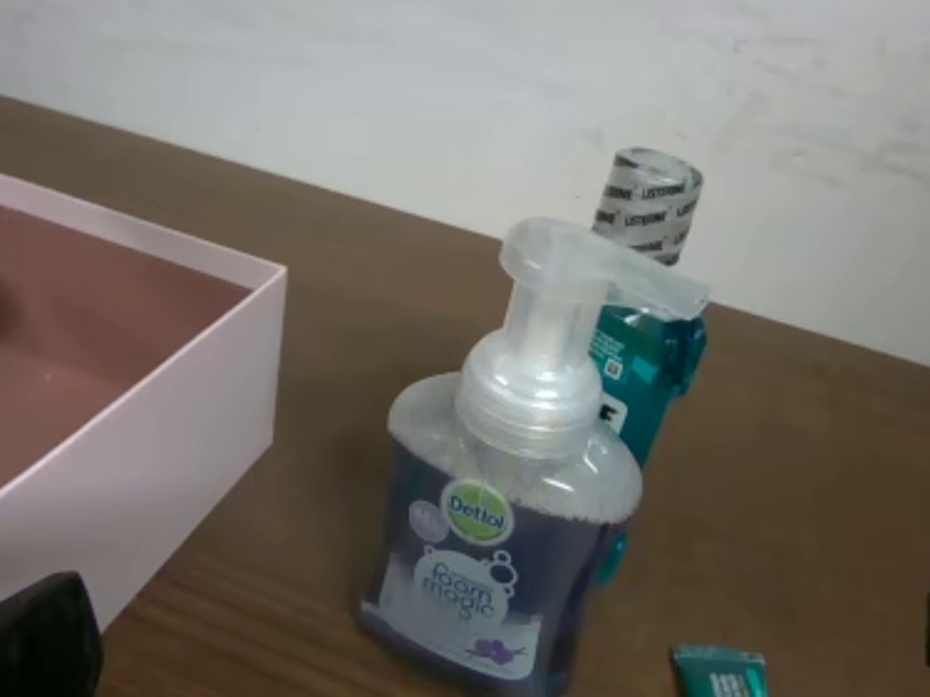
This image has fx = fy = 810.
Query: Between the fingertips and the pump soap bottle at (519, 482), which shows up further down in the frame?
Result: The fingertips
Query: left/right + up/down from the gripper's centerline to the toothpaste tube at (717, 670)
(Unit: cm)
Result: Right by 8.8 cm; down by 17.2 cm
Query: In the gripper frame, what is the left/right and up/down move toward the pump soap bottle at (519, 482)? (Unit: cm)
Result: Right by 1.0 cm; down by 7.0 cm
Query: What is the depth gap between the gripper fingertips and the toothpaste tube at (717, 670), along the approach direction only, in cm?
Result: 14.8 cm
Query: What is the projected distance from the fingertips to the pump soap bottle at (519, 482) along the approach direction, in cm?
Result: 12.4 cm
